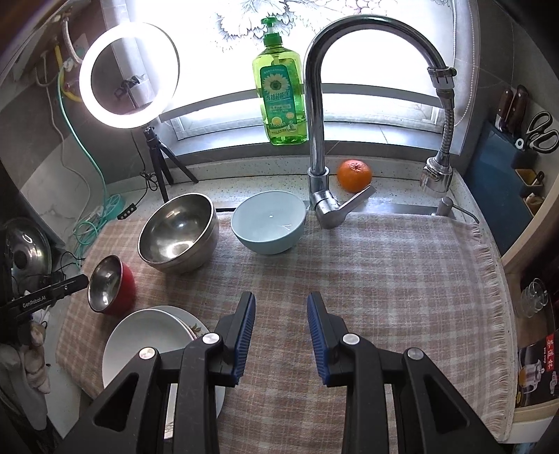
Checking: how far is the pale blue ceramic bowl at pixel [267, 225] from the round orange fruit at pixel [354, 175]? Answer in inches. about 8.2 in
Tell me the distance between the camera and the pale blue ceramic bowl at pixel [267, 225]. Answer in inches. about 13.1 in
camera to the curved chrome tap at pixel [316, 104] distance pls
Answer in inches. about 9.2 in
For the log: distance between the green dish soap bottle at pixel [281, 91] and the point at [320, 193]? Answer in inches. about 8.3 in
